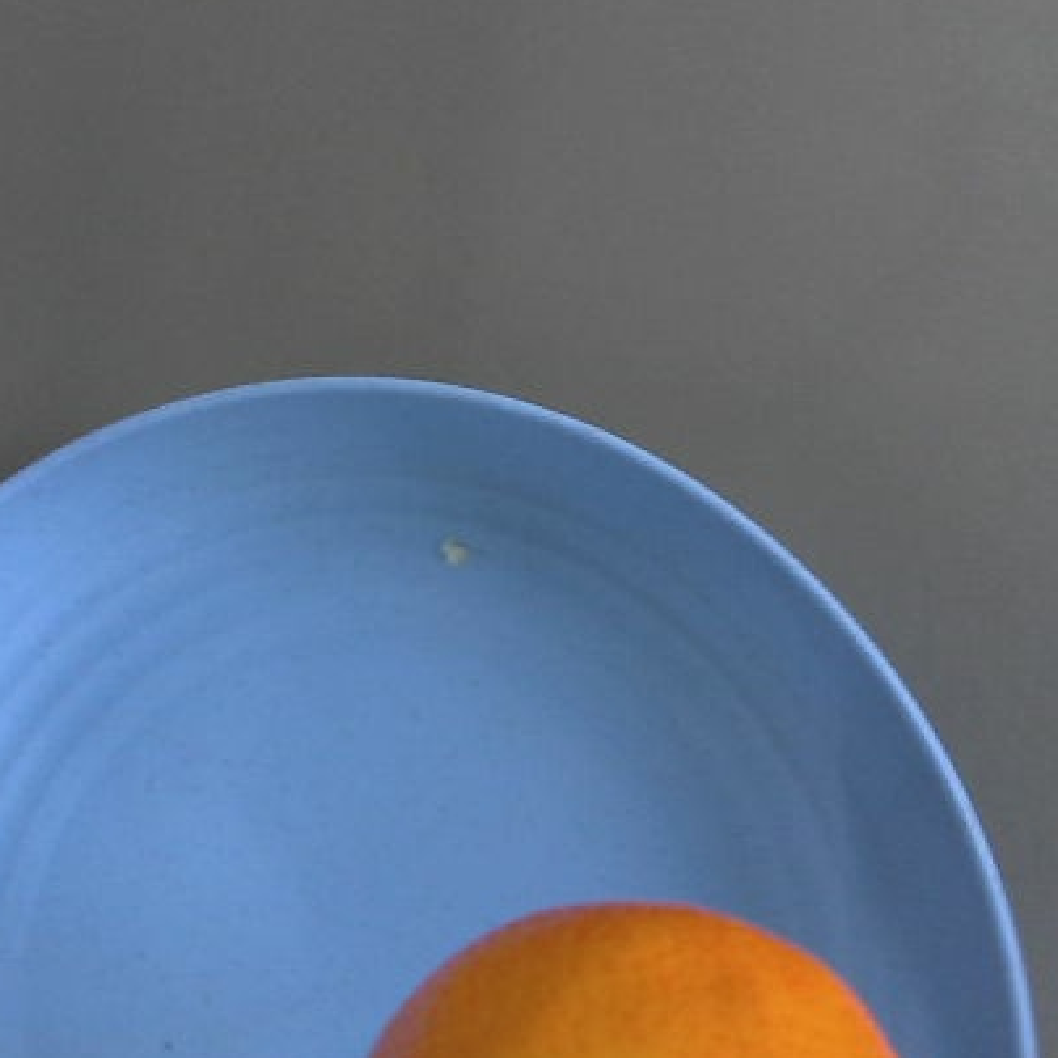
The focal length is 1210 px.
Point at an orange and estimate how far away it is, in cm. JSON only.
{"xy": [640, 1004], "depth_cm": 13.2}
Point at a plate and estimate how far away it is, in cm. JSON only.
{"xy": [208, 731], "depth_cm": 23.9}
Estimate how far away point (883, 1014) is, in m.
0.205
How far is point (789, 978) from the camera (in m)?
0.140
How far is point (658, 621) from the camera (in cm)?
22.4
